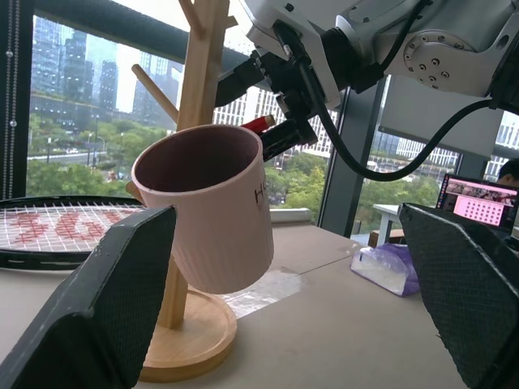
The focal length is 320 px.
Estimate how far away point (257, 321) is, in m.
0.319
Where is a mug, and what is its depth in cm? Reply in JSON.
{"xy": [228, 226], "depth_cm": 17.0}
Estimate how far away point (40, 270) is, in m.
0.324
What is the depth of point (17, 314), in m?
0.255
